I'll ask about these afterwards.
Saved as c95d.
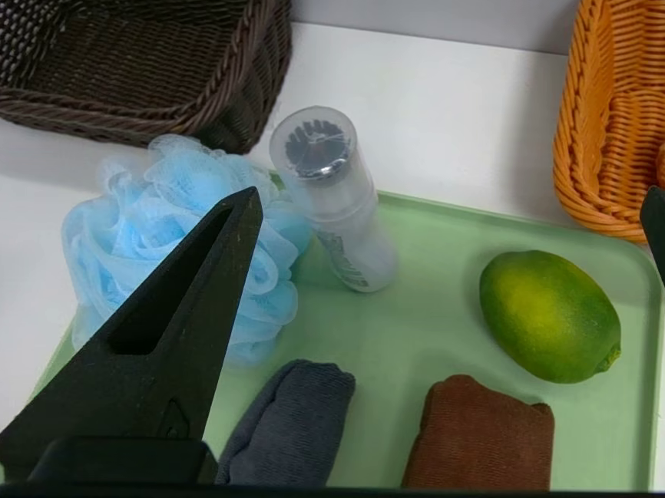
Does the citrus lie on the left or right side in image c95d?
right
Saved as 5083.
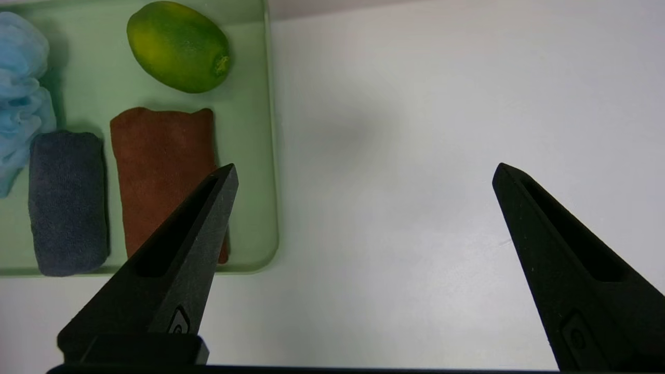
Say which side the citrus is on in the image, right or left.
left
